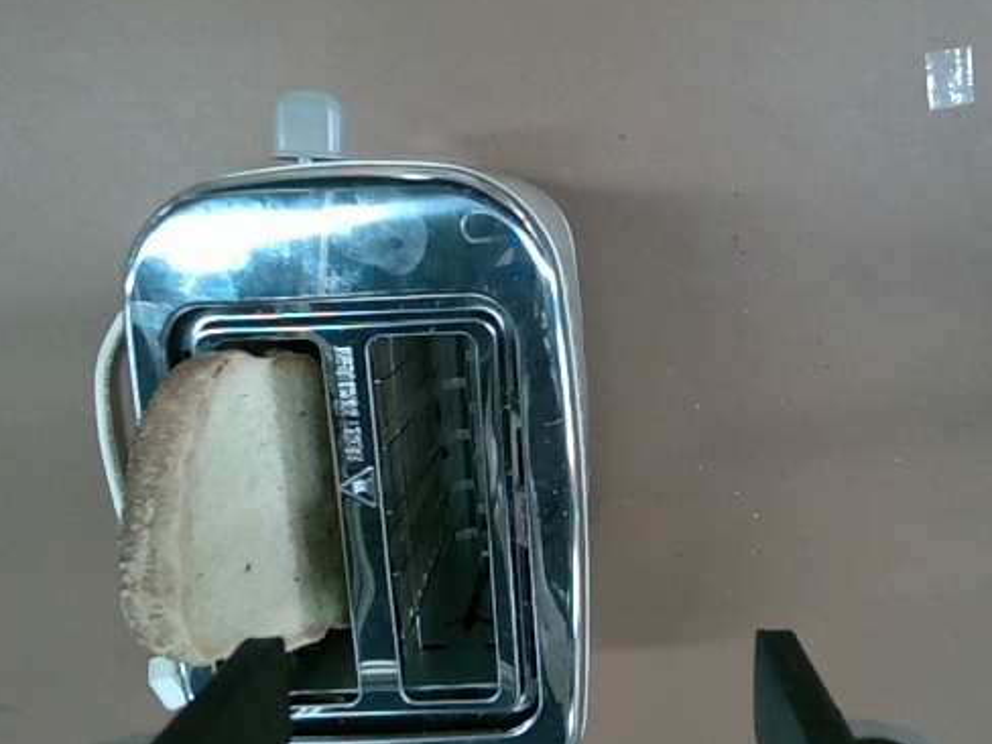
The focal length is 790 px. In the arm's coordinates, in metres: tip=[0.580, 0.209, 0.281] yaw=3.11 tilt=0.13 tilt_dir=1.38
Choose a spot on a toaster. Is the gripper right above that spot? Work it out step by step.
Toaster: pixel (539, 468)
Where the gripper would land: (551, 469)
Gap right in the picture ~ -0.004 m
Gap up in the picture ~ 0.001 m
Picture right, in the arm's axes = (cos(yaw), sin(yaw)) = (cos(3.11), sin(3.11)) = (-1.000, 0.032)
Picture up, in the arm's axes = (-sin(yaw), cos(yaw)) = (-0.032, -1.000)
Move = gap right * picture right + gap up * picture up = -0.004 * (-1.000, 0.032) + 0.001 * (-0.032, -1.000) = (0.004, -0.001) m
Goal = tip + move = (0.580, 0.209) + (0.004, -0.001) = (0.584, 0.208) m
Distance to move = sqrt(0.004**2 + (-0.001)**2) = 0.004 m
Lined up (within 0.02 m)? 0.004 < 0.02, so yes
